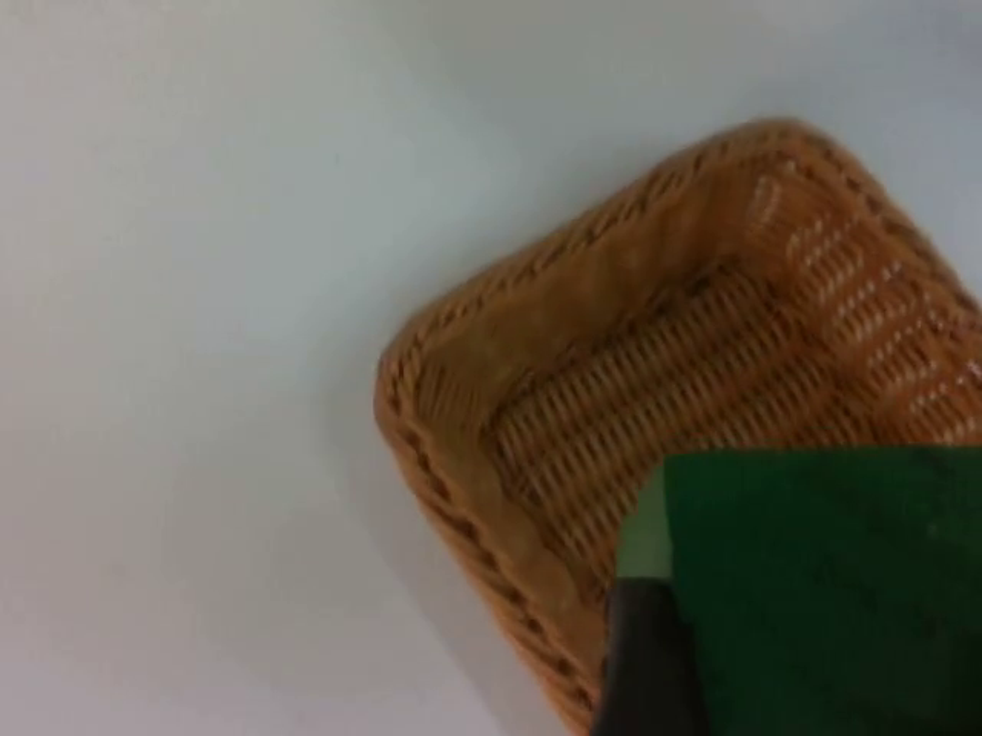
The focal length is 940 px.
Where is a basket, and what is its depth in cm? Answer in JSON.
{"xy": [748, 299], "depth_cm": 37.7}
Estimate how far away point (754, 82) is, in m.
0.412
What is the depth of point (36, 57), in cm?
39.3
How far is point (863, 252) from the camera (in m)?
0.341
